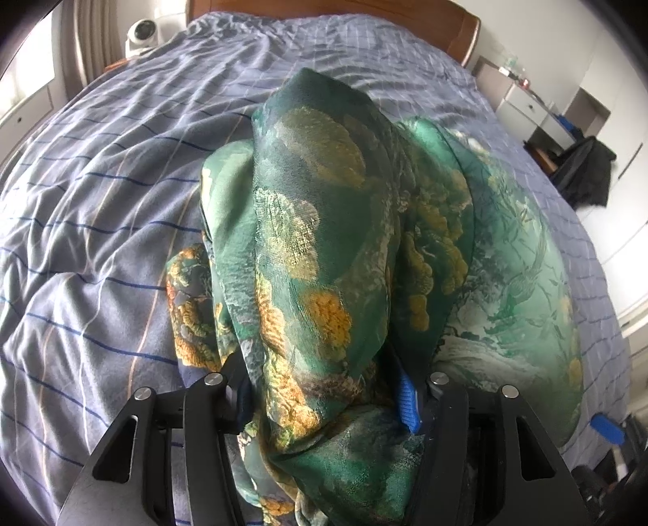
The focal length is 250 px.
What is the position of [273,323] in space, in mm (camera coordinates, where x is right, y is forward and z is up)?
(-15, 73, -17)

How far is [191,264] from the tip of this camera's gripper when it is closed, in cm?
8.6

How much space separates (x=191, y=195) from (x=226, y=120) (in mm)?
105

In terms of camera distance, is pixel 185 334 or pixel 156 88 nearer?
pixel 185 334

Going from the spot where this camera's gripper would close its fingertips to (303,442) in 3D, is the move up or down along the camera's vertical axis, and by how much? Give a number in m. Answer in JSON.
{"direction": "down", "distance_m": 0.024}

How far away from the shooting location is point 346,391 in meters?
0.073

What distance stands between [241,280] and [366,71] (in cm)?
81.4

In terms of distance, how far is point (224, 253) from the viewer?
10.0 cm

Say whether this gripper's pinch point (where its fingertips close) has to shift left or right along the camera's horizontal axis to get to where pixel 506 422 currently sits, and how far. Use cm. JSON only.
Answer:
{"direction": "right", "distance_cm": 5.4}

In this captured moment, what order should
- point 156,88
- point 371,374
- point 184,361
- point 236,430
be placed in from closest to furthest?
point 236,430 → point 371,374 → point 184,361 → point 156,88

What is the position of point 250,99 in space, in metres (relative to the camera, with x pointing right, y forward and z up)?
(-0.105, 0.291, 0.244)

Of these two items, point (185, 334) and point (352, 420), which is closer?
point (352, 420)

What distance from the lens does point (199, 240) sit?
17.2 centimetres

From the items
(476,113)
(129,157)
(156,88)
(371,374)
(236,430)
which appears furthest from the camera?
(476,113)

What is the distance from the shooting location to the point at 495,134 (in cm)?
59.0

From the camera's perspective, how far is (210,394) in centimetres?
6.6

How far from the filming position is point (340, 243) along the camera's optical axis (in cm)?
7.2

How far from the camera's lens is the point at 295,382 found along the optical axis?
0.070m

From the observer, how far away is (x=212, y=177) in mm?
115

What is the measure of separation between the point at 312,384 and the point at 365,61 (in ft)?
3.495

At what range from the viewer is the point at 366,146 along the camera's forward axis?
0.261 feet

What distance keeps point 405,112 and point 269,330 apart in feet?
1.667

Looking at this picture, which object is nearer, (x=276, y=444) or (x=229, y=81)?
(x=276, y=444)

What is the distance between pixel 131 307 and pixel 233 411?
12.7cm

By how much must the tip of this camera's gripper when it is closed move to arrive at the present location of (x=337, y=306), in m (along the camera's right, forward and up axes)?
(0.004, -0.060, 0.023)

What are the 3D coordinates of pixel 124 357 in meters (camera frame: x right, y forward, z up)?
(-0.129, 0.115, -0.059)

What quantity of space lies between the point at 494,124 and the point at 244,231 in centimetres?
105.8
